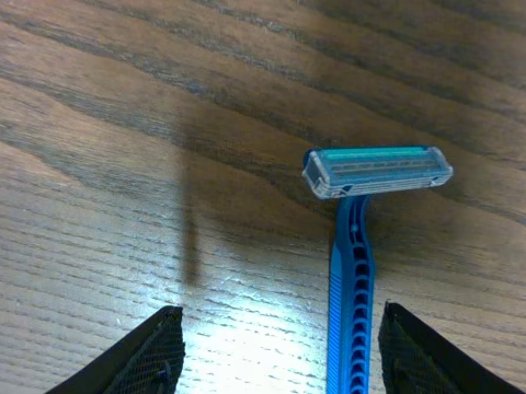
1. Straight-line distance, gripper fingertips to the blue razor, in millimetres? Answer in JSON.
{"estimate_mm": 46}
